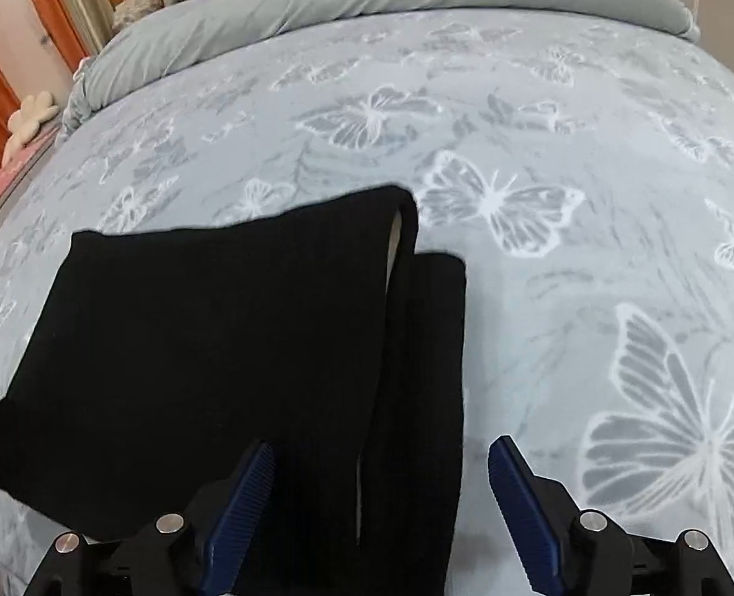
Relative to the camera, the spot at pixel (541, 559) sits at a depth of 6cm.
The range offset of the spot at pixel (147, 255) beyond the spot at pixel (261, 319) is 6cm.
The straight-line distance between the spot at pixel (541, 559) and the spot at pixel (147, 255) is 27cm.
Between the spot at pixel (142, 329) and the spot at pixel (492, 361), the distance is 19cm.
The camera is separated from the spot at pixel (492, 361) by 18cm.
